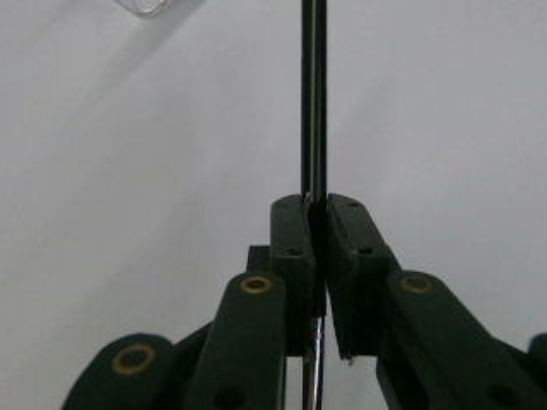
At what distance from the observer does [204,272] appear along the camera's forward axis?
166 millimetres

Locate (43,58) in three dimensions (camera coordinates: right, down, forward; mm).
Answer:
(-129, -82, 208)

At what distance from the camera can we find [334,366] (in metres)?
0.150

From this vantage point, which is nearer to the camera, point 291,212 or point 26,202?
point 291,212

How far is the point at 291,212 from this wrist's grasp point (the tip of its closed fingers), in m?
0.022

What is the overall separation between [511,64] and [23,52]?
269 millimetres

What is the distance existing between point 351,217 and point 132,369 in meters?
0.057

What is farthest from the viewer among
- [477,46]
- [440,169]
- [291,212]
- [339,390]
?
[477,46]

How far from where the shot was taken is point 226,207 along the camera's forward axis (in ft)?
0.576

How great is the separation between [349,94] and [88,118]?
0.137 meters

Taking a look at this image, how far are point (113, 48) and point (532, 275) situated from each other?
240 mm

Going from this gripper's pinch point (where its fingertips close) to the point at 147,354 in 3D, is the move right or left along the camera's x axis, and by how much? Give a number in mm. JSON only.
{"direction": "left", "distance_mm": 30}

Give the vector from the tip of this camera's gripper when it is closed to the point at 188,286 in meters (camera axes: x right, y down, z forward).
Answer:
(-0.048, 0.029, 0.051)

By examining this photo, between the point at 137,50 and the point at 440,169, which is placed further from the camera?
the point at 137,50

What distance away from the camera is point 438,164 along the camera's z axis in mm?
178

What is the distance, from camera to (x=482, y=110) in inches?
7.33

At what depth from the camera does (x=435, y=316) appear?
62 mm

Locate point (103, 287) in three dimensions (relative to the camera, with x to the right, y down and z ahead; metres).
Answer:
(-0.076, 0.037, 0.166)

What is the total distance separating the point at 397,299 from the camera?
0.067m

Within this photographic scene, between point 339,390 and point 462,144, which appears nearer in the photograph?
point 339,390

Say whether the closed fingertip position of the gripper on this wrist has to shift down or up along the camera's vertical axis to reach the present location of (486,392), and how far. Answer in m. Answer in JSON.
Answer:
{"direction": "down", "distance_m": 0.017}

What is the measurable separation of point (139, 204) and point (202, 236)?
3.5 cm

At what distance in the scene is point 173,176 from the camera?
0.182 meters

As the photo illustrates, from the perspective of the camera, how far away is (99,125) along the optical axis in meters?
0.193

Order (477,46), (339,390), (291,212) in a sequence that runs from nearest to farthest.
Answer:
(291,212), (339,390), (477,46)

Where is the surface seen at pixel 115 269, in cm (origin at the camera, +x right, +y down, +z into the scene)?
(-7.2, 2.9, 16.8)

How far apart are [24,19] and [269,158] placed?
171mm
